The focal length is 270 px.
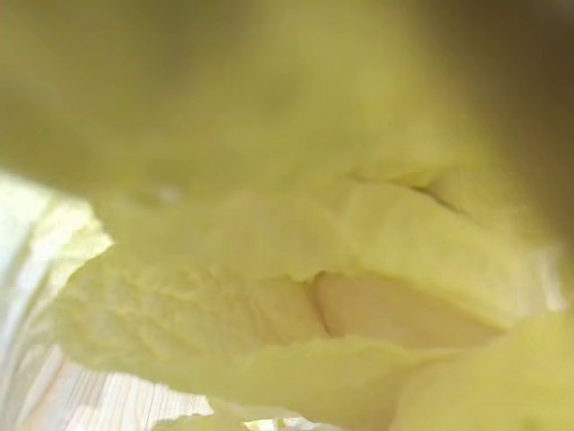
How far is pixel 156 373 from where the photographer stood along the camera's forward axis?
10.3 centimetres

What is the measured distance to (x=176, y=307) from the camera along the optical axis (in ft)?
0.361

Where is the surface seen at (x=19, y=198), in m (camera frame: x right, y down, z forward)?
(-0.124, -0.008, 0.129)

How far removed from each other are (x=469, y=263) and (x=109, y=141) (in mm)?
162

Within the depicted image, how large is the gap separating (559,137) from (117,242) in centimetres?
17.8

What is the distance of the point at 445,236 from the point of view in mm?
112

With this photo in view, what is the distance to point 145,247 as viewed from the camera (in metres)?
0.128

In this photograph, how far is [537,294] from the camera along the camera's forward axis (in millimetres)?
102

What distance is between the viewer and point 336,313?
10.4 centimetres

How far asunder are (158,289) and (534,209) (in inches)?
6.02

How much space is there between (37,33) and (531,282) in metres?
0.201

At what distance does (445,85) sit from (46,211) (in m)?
0.186

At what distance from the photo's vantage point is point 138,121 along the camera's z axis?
0.117 m

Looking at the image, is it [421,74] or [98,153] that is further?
[98,153]

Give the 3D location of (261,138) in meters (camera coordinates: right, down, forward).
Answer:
(-0.011, -0.033, 0.118)

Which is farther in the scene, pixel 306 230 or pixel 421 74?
pixel 306 230

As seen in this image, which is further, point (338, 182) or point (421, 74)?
point (338, 182)

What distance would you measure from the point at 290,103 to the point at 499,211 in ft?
0.309

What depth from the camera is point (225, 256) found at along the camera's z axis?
12.1 centimetres

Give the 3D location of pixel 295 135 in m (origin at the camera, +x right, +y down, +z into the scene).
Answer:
(0.003, -0.033, 0.115)

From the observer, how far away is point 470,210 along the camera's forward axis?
11.2 centimetres
